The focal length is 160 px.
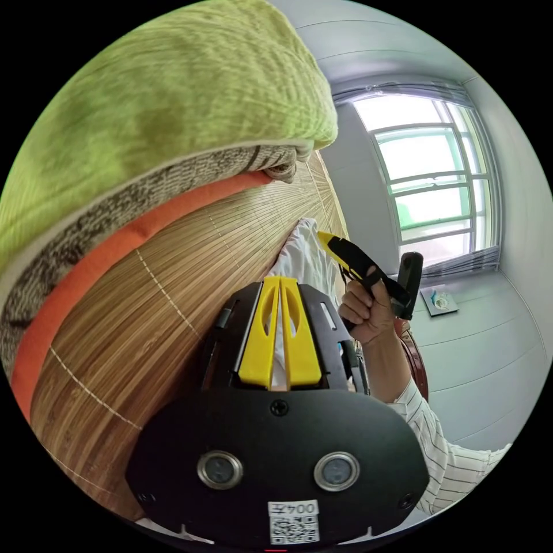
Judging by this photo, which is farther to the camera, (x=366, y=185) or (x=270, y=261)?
(x=366, y=185)

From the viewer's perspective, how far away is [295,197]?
1.585 ft

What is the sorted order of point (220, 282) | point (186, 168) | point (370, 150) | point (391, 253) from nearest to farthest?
point (186, 168) → point (220, 282) → point (370, 150) → point (391, 253)

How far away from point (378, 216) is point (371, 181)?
70.4cm

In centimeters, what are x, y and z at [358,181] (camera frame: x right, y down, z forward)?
(152.0, -190.0, 252.8)

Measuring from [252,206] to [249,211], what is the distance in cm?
1.7

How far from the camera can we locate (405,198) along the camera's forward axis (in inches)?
92.73

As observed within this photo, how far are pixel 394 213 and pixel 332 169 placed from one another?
149.3 centimetres

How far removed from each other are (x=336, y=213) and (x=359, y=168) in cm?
203.2

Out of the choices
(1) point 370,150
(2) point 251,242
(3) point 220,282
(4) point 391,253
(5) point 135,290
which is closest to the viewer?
(5) point 135,290

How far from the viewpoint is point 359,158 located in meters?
2.28

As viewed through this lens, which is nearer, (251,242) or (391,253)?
(251,242)

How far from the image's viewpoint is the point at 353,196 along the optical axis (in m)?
2.71

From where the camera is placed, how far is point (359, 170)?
94.71 inches

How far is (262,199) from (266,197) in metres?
0.02

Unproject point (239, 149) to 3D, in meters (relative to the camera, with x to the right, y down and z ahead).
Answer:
(-0.028, -0.098, 0.095)

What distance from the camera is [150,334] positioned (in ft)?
0.38

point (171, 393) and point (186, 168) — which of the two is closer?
point (186, 168)

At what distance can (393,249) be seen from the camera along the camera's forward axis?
292.9 centimetres

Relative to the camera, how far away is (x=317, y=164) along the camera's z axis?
1144mm

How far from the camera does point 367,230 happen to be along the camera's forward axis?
2.94 m

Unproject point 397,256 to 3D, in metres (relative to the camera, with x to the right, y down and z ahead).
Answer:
(2.591, -0.552, 2.962)

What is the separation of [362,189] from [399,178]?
31.39 inches
